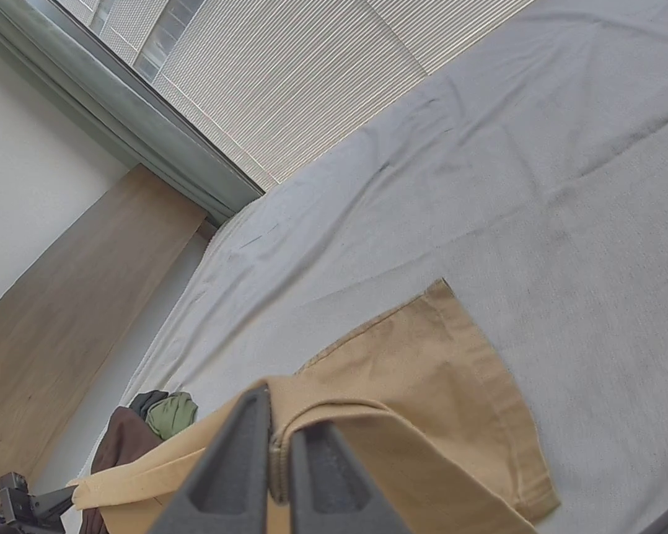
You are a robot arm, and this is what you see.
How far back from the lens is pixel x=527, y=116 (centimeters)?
Maybe 40.8 cm.
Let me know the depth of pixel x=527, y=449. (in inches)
It's about 7.4 in away.
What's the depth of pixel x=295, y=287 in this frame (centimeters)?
I'd estimate 57.7 cm.
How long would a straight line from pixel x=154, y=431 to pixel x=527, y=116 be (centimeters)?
Estimated: 78.1 cm.
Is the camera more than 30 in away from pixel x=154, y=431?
No
